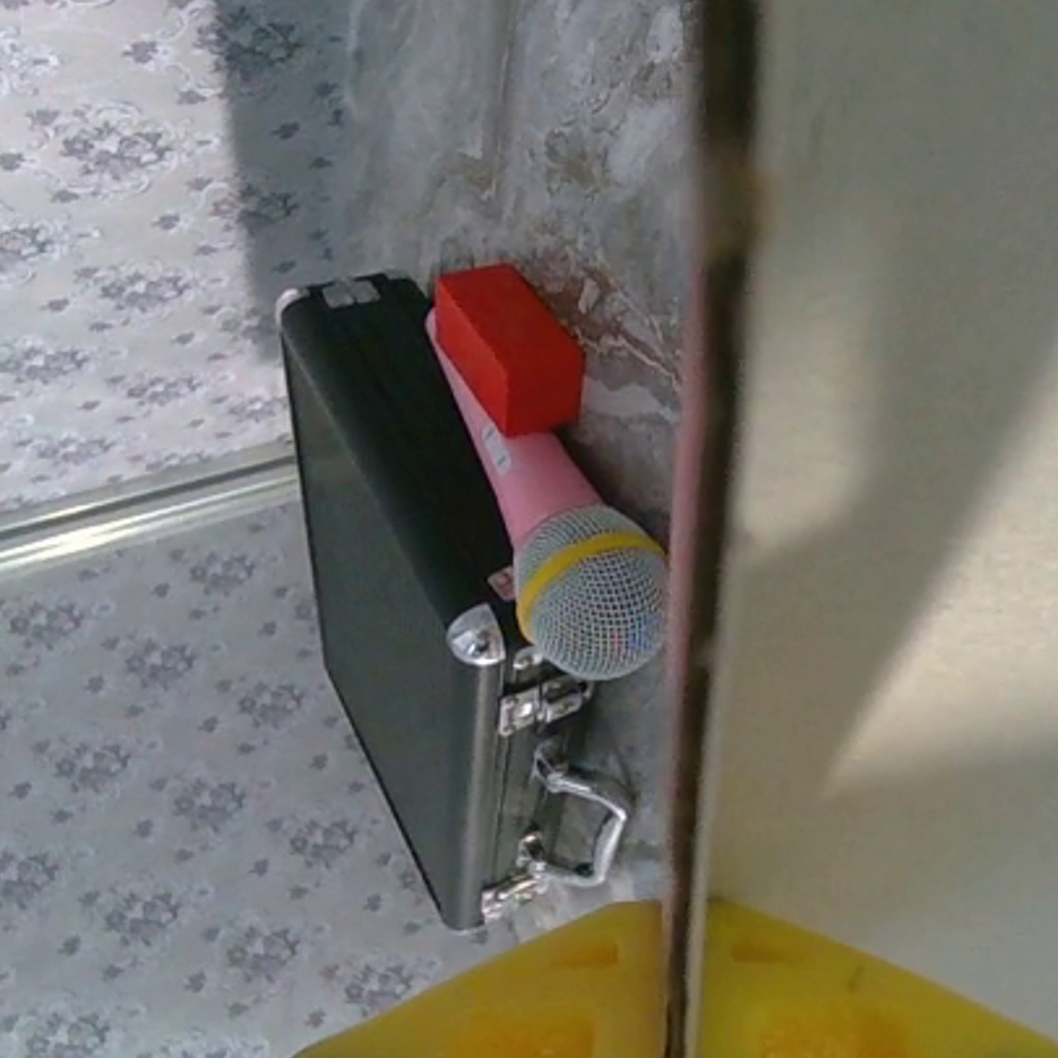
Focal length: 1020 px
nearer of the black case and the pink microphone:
The pink microphone
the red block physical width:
3.7 cm
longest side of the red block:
6.7 cm
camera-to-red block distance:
33.9 cm
